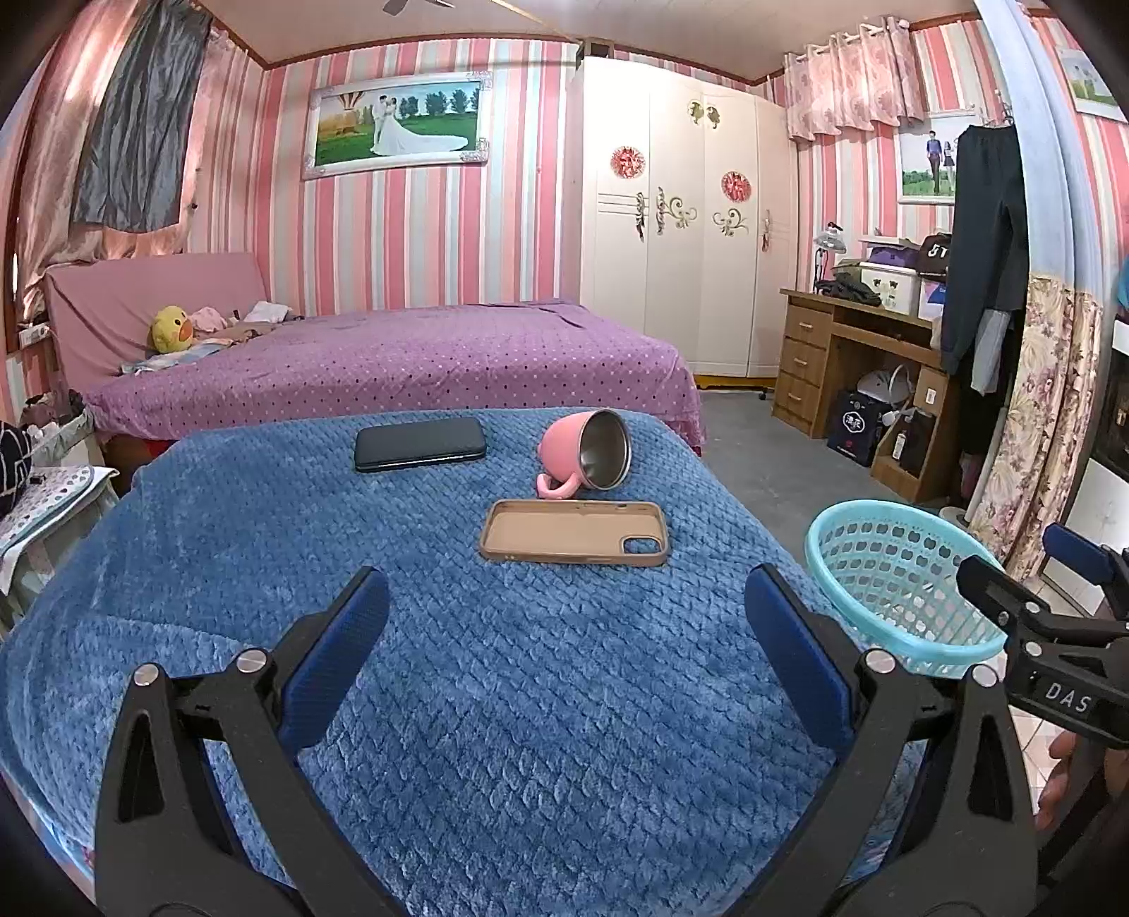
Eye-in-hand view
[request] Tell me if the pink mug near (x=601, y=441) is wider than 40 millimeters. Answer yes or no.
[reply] Yes
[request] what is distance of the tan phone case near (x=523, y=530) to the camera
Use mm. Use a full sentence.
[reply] The z-distance from the camera to the tan phone case near (x=523, y=530) is 361 millimeters.
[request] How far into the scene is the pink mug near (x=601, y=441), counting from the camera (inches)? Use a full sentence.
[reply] The pink mug near (x=601, y=441) appears at a camera distance of 17.8 inches.
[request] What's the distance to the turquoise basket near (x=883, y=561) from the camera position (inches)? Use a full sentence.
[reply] Looking through the camera, the turquoise basket near (x=883, y=561) is about 15.9 inches away.
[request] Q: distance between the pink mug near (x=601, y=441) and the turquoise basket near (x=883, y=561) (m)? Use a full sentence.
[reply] The direct distance between the pink mug near (x=601, y=441) and the turquoise basket near (x=883, y=561) works out to 0.373 meters.
